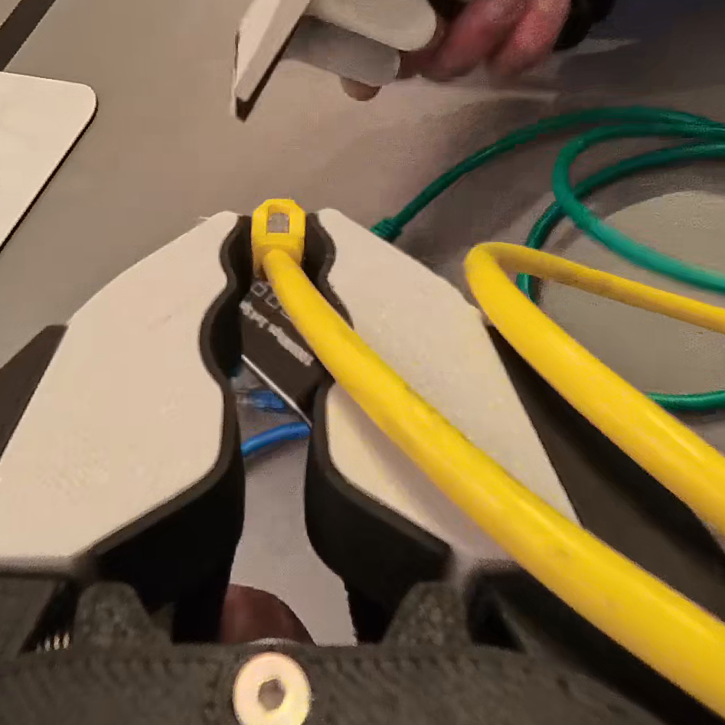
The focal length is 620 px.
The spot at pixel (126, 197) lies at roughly 352 millimeters from the camera.
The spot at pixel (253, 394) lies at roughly 284 millimeters from the camera.
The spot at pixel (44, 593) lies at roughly 60 millimeters from the camera.
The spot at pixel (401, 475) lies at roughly 75 millimeters from the camera.
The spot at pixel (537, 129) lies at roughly 294 millimeters from the camera.
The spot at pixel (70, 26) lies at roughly 439 millimeters from the camera.
